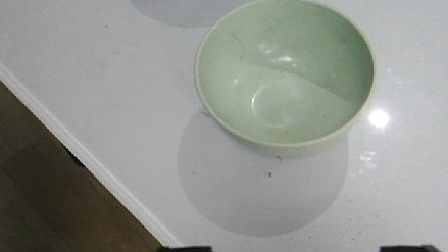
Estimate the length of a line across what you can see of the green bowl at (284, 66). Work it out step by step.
Physical size ≈ 12.5 cm
Edge pixels: (214, 26), (353, 119)
Size in the image = √((353 − 214)² + (119 − 26)²) = 167 px
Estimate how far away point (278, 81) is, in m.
0.41
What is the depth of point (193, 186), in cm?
38.7
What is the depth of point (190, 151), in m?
0.40
